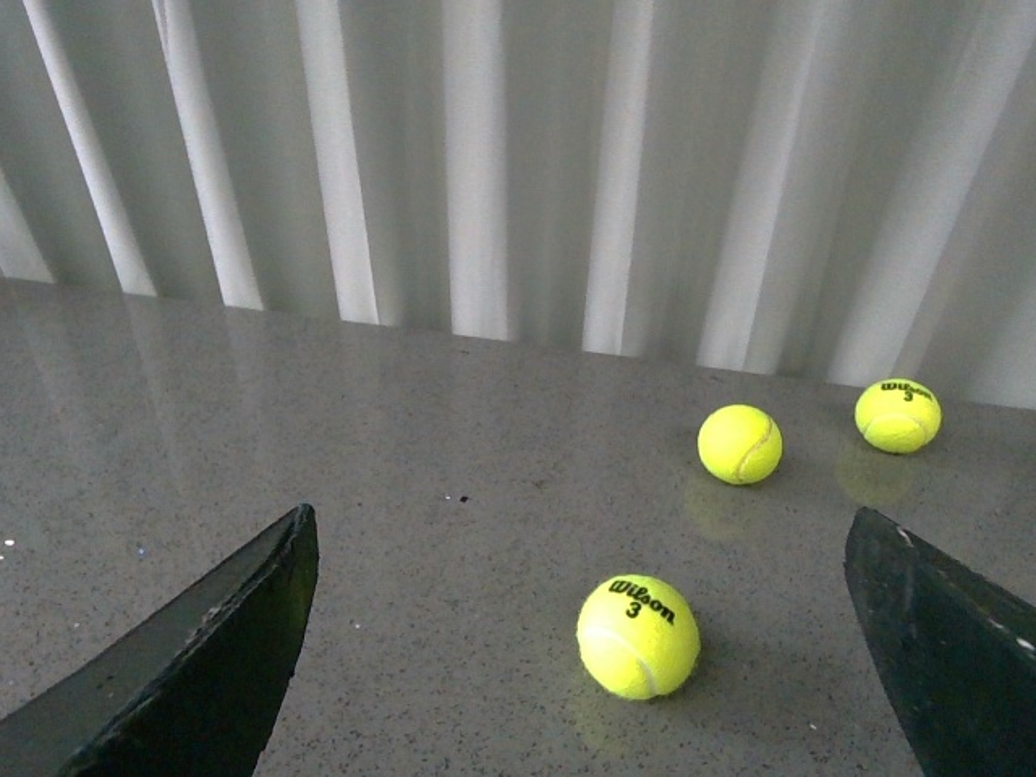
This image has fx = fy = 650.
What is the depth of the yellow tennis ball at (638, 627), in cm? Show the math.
Physical size ≈ 6.5 cm
Edge pixels: (638, 575), (638, 698)
Apparent size = 698 - 575 = 123 px
Depth = focal length × physical size / apparent size = 650 × 6.5 / 123 = 34.3 cm
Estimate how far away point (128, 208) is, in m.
0.766
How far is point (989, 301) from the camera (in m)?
0.631
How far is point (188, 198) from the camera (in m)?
0.748
